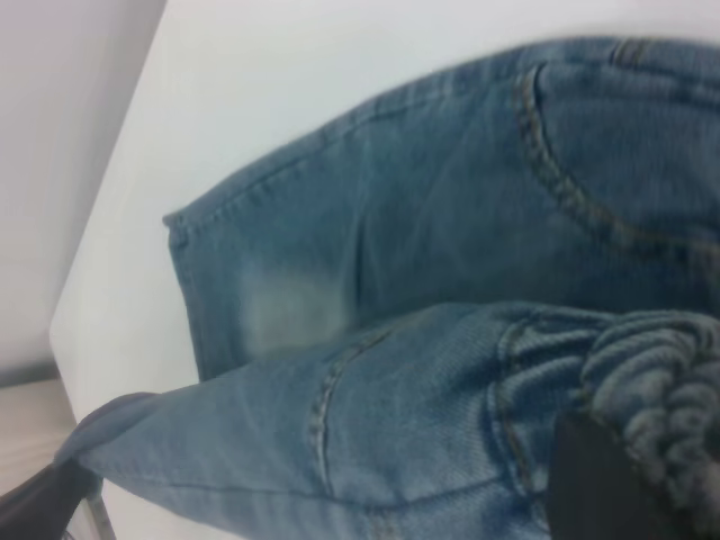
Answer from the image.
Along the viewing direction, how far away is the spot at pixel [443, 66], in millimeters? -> 292
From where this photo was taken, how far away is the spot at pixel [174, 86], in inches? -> 19.2
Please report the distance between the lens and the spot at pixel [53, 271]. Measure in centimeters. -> 84.7
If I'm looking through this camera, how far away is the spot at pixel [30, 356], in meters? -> 1.007
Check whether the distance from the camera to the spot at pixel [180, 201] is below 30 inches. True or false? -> True.
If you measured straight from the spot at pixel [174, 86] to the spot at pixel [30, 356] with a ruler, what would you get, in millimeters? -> 671
